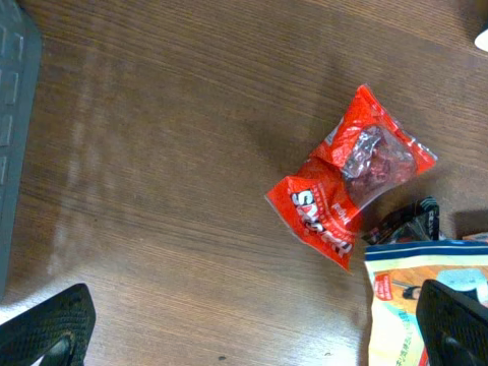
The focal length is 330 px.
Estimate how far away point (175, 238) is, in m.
0.351
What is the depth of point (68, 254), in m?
0.352
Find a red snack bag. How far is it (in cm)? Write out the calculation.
Position in the image: (369, 157)
Opposite edges: (300, 239), (399, 125)
Apparent span = √((399 - 300)² + (239 - 125)²) = 151 px
Physical span ≈ 14.0 cm
Distance from the camera = focal length · physical span / apparent span = 330 · 14.0 / 151 = 30.6 cm
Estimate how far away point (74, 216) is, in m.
0.346
